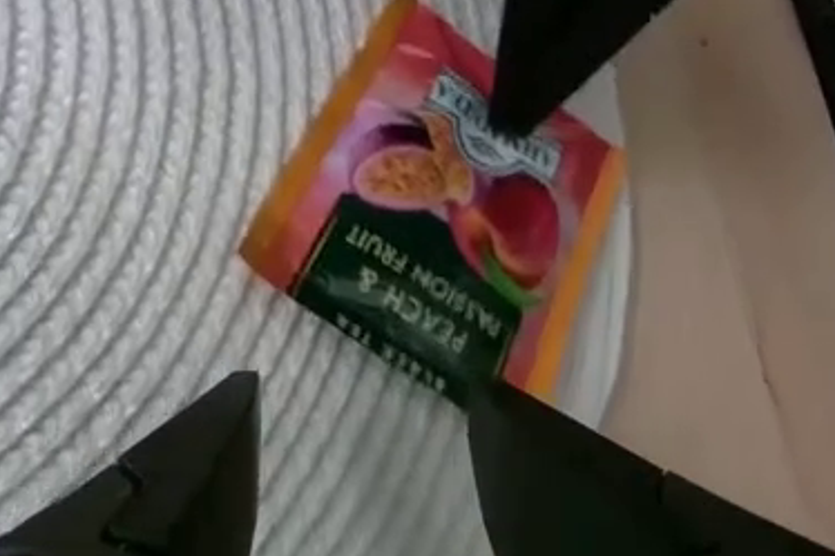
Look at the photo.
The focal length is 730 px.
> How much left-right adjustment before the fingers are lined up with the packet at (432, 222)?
The arm's lateral step to align the jaws with the packet at (432, 222) is 13 mm to the right.
